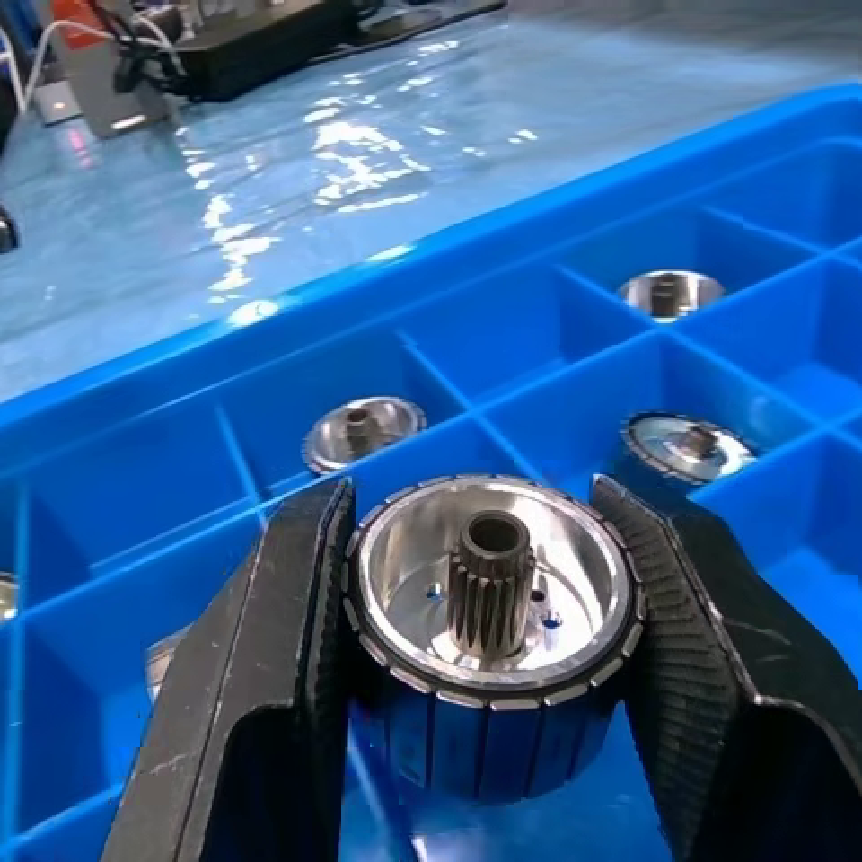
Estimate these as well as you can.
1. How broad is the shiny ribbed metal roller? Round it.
3 cm.
